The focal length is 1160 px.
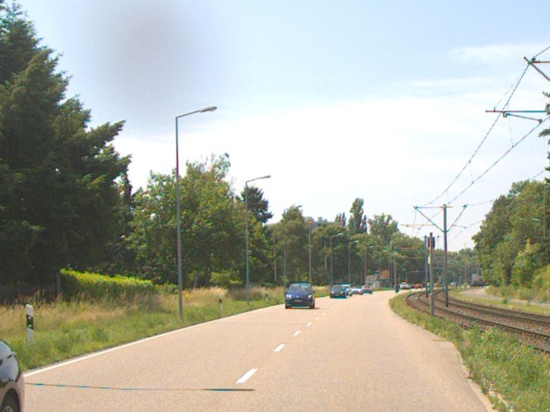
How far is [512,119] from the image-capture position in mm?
29961

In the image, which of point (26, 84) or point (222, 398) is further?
point (26, 84)

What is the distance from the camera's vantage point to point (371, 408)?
1452cm

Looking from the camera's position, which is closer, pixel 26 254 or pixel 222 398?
pixel 222 398

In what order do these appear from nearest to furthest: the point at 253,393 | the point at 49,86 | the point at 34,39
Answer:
the point at 253,393, the point at 49,86, the point at 34,39

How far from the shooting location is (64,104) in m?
67.8

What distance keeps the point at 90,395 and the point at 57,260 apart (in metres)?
43.3

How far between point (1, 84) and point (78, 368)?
130 ft

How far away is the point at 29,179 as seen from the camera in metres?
61.6

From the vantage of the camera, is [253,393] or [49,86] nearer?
[253,393]

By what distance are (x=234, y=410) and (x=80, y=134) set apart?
47.2 meters

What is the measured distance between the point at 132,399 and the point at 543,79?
57.7 ft

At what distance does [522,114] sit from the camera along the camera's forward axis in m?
29.9

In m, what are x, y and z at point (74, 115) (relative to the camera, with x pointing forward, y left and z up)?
(61.51, 10.42, 4.46)

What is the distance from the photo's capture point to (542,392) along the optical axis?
1284 cm

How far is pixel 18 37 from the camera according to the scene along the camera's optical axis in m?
60.3

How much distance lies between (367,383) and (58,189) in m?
40.6

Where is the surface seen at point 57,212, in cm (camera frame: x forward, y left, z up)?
(5759, 1061, -33)

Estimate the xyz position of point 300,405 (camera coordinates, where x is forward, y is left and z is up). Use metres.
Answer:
(14.89, -0.32, -2.47)

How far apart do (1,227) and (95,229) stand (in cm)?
590

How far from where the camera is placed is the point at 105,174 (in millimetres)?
60201

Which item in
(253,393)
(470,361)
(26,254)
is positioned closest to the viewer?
(253,393)

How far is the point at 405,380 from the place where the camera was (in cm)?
1911
